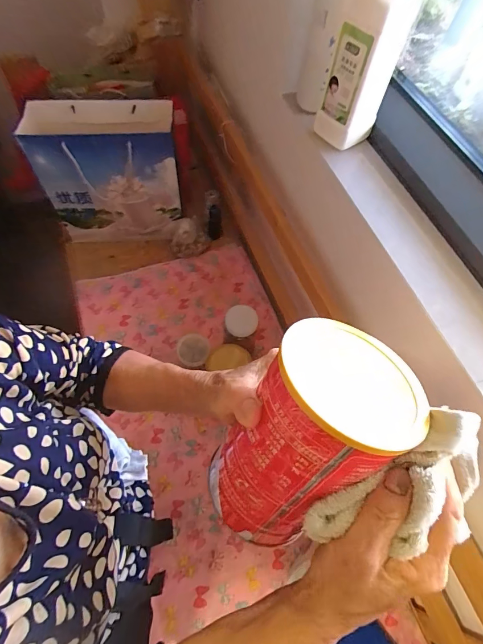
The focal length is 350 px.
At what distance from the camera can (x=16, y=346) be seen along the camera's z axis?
0.952ft

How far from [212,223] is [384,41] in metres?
0.64

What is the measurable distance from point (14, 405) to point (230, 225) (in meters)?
0.83

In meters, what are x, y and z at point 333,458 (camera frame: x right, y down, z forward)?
(0.052, 0.077, 0.197)

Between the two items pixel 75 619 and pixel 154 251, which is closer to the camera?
pixel 75 619

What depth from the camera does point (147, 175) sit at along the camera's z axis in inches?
34.02

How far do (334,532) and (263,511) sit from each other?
0.06 m

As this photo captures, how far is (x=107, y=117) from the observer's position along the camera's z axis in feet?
2.78

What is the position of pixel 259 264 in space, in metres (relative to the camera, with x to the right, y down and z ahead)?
(0.051, -0.163, 1.000)

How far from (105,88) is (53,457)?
1.08m

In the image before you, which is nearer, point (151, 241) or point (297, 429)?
point (297, 429)

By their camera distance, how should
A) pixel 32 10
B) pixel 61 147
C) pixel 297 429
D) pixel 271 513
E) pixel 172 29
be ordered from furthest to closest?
pixel 32 10 > pixel 172 29 > pixel 61 147 > pixel 271 513 > pixel 297 429

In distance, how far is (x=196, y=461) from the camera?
765 mm

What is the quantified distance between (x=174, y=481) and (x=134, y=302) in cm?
46.9

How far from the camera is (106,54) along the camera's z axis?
982 millimetres

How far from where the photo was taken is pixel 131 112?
2.791 ft

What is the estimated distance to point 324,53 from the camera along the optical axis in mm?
581

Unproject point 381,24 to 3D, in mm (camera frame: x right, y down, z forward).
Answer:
(180, -383, 451)

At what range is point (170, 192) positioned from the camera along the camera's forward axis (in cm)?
91.3

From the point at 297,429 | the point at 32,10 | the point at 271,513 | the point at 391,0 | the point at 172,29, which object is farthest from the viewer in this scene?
the point at 32,10

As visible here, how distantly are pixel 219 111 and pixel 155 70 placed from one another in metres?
0.21

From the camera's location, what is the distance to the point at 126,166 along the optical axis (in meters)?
0.84

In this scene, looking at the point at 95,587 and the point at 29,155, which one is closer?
the point at 95,587
